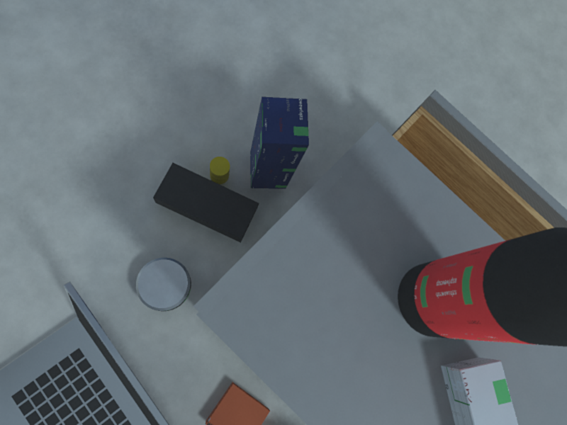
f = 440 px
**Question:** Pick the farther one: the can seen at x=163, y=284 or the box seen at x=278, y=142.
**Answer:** From the camera's viewpoint, the farther of the can seen at x=163, y=284 and the box seen at x=278, y=142 is the can.

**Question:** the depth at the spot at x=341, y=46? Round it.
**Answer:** The spot at x=341, y=46 lies at roughly 0.90 meters from the camera.

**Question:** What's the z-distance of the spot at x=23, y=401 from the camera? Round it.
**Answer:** The distance between the lens and the spot at x=23, y=401 is 0.65 meters.

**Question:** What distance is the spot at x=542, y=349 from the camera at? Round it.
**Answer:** Looking through the camera, the spot at x=542, y=349 is about 0.46 meters away.

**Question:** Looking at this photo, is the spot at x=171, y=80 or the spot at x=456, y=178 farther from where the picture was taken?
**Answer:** Between the spot at x=456, y=178 and the spot at x=171, y=80, the one that lies farther from the camera is the spot at x=171, y=80.

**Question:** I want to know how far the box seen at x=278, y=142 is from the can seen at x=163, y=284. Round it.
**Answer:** Taking depth into account, the box seen at x=278, y=142 and the can seen at x=163, y=284 are 0.30 meters apart.

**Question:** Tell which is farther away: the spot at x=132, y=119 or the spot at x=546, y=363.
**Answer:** Of the spot at x=132, y=119 and the spot at x=546, y=363, the one sitting further away is the spot at x=132, y=119.

